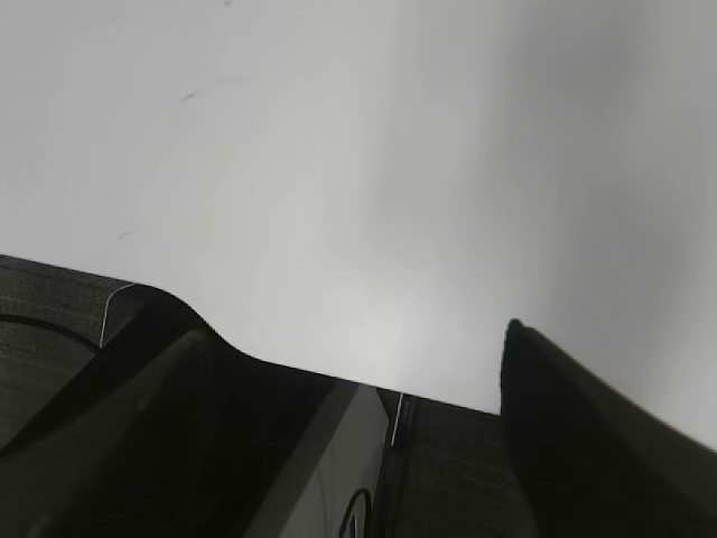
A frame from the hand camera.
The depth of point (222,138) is 10.7 in.
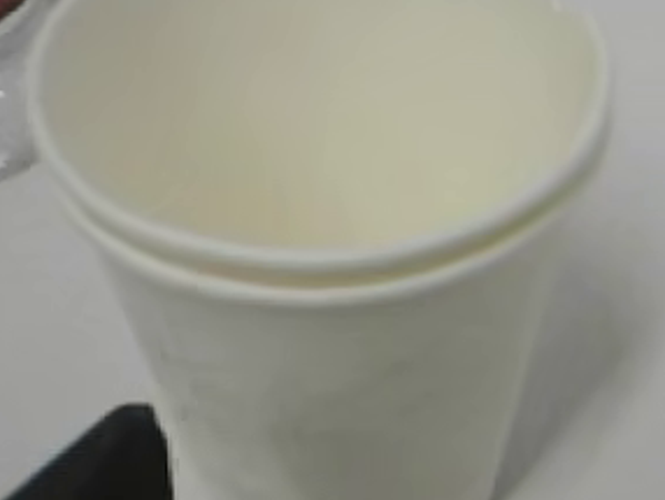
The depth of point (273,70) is 6.8 in.
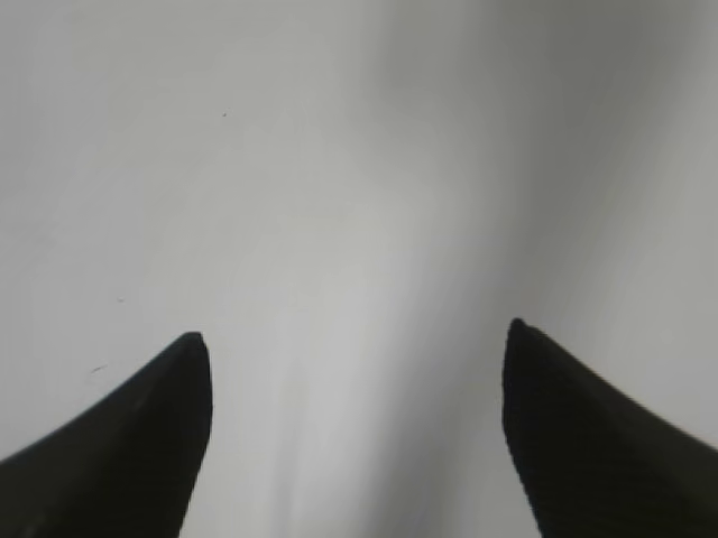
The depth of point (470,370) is 11.9 in.
